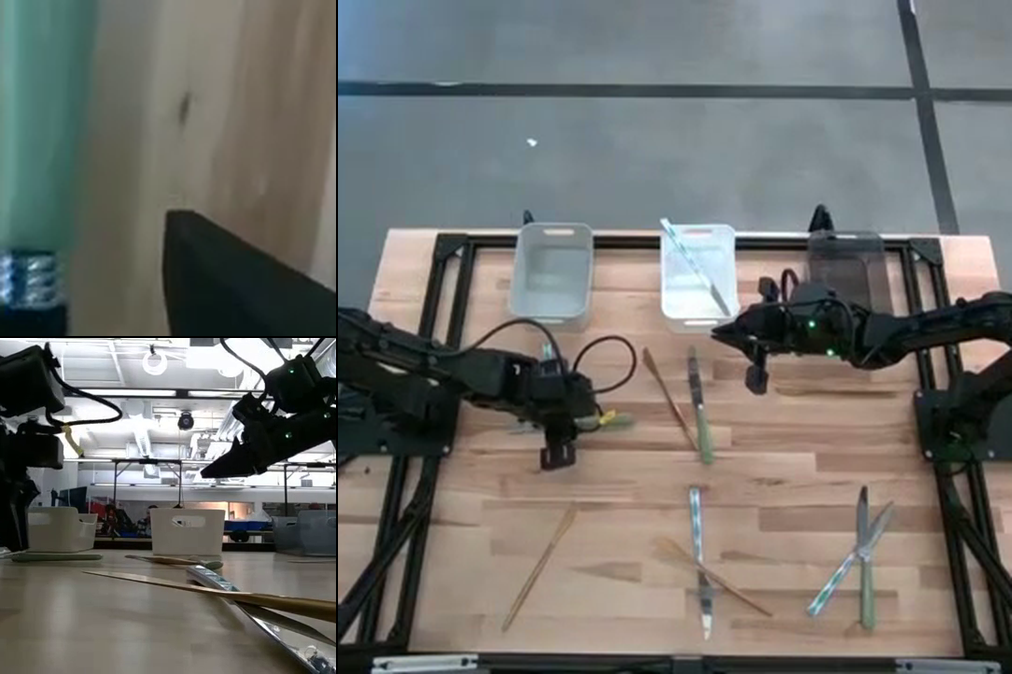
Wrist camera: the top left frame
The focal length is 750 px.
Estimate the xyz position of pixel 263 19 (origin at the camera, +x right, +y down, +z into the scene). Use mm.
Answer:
(15, -24, 124)

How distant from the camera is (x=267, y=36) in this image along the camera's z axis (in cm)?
12.4

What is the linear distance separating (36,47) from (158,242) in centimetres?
3.8

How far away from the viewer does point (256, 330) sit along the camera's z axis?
7.9 cm

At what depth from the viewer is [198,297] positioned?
92 mm

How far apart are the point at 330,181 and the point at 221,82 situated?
2.4 centimetres

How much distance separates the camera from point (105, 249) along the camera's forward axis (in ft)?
0.38

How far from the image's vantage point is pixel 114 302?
4.60 inches

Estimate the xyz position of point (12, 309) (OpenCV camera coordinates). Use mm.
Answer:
(-21, 19, 103)

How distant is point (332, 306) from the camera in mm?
81

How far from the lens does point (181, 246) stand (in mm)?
98

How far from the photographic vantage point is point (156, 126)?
121 mm

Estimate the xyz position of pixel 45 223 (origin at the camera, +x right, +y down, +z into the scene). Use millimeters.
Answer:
(-17, 8, 103)

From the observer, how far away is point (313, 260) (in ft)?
0.42
